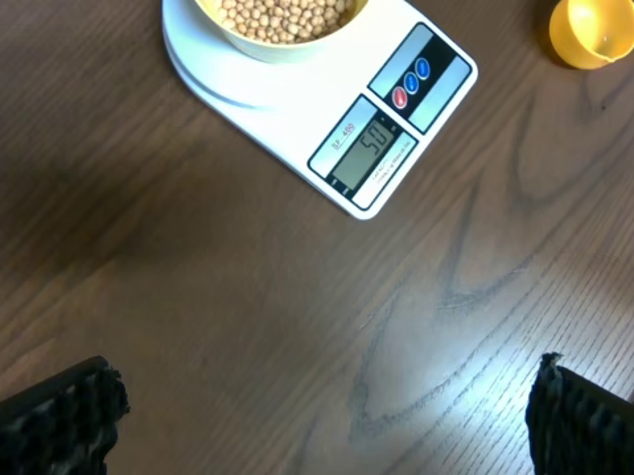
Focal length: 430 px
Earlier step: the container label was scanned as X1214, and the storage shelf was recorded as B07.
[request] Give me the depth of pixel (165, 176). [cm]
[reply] Its depth is about 32.0 cm.
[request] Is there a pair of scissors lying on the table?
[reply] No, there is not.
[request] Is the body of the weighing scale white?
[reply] Yes, it is white.
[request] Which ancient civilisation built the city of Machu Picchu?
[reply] Machu Picchu was built by the Inca civilisation.
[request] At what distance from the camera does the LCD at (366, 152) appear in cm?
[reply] Roughly 30.8 cm from the viewpoint.
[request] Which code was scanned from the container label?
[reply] X1214
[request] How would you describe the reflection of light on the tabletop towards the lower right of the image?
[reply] A bright, whitish glare is visible on the tabletop there.
